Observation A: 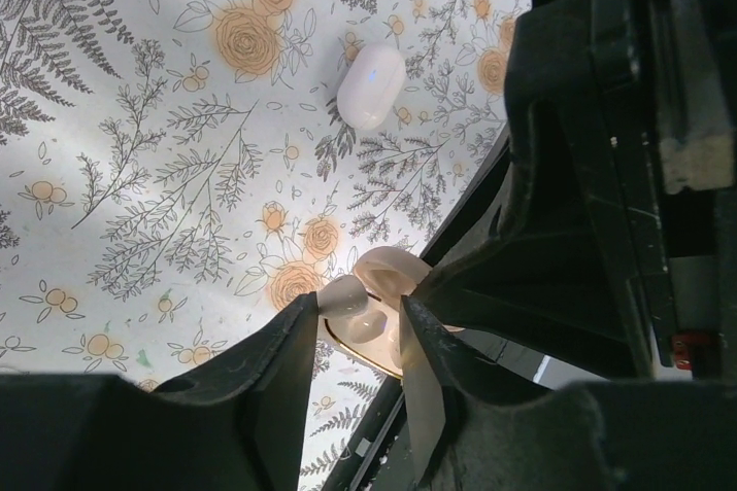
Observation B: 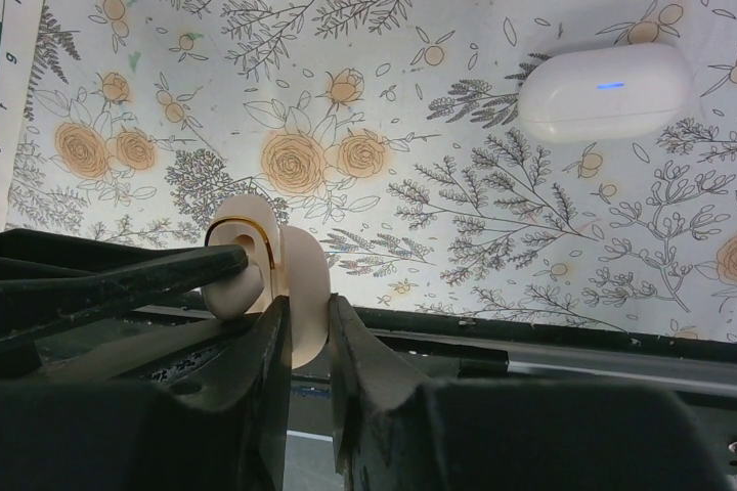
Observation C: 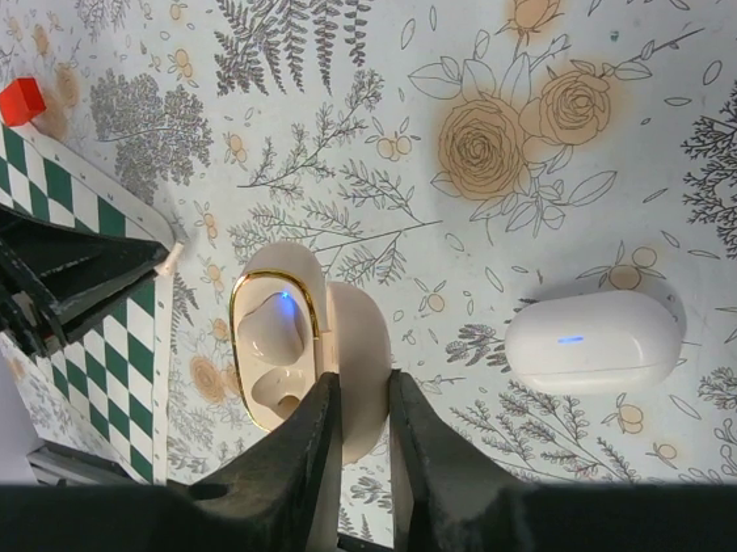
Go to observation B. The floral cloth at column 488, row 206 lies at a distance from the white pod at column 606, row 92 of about 0.083 m.
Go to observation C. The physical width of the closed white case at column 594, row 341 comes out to 0.039 m.
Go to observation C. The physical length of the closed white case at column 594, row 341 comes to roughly 0.066 m.
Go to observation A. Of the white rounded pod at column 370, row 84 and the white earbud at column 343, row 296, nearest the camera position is the white earbud.
